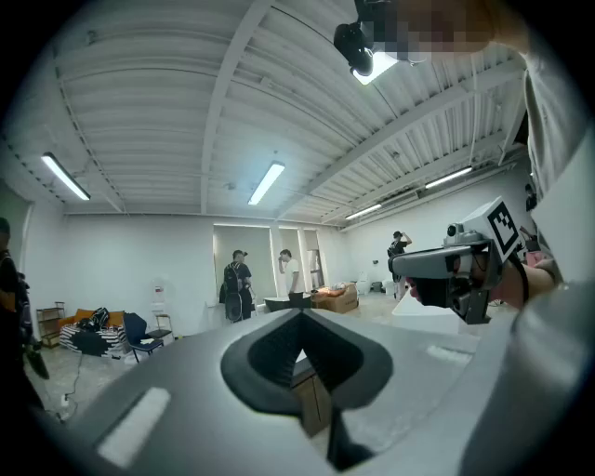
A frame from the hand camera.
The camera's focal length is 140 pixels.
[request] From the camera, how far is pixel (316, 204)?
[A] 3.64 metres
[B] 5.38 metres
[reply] A
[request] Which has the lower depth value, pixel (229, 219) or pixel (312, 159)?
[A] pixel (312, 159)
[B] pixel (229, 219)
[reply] A
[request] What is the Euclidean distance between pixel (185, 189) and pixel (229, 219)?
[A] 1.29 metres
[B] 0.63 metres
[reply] A
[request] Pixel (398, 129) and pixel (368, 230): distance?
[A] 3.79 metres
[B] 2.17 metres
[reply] A
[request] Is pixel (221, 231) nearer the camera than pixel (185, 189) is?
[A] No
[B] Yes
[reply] A
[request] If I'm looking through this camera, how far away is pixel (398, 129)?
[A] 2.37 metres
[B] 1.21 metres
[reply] B
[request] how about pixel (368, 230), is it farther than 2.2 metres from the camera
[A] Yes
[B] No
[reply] A
